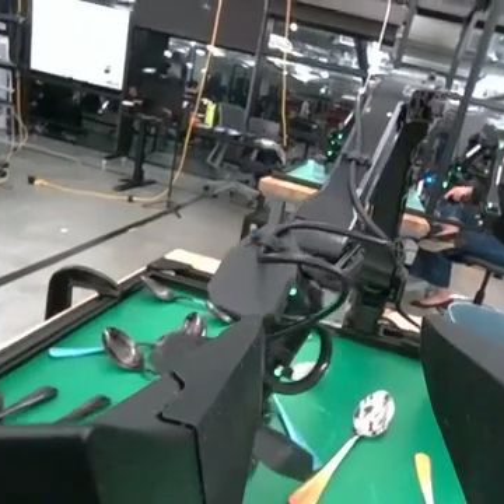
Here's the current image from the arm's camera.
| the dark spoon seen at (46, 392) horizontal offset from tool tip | left by 26.5 centimeters |
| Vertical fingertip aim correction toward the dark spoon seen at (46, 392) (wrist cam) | down |
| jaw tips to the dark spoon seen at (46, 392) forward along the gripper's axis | 27.8 centimeters |
